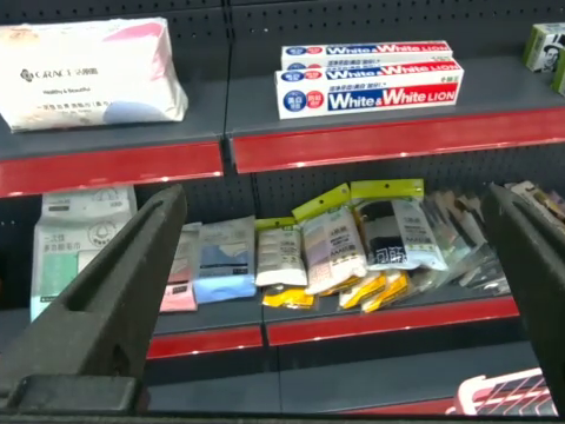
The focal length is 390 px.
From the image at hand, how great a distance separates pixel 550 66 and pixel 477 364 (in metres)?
0.812

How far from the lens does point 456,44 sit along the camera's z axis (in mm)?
593

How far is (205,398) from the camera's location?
1013 millimetres

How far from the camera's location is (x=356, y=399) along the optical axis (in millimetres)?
992

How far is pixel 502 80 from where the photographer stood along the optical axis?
1.613ft

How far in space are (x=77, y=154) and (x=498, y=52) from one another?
58.2 centimetres

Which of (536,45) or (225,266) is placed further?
(225,266)

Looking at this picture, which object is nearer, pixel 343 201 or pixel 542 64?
pixel 542 64

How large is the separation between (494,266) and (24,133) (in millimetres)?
774

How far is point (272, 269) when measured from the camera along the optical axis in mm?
767

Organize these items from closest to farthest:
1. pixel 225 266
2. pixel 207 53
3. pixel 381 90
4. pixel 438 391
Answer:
pixel 381 90 → pixel 207 53 → pixel 225 266 → pixel 438 391

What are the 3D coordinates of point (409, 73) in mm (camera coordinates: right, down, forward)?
(138, -152, 425)

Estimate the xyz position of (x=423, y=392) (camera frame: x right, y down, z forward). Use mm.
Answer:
(358, 464, 986)

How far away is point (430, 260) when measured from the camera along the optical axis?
0.682m

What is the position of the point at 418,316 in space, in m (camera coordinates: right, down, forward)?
(0.248, 0.193, 0.712)

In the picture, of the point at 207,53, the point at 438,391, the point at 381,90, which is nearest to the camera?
the point at 381,90

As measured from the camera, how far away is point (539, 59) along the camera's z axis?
49.7 centimetres

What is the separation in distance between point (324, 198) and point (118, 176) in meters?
0.487

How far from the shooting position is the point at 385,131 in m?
0.437

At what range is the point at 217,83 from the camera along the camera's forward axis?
546mm

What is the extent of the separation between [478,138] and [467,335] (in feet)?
2.681

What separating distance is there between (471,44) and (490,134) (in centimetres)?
22.8
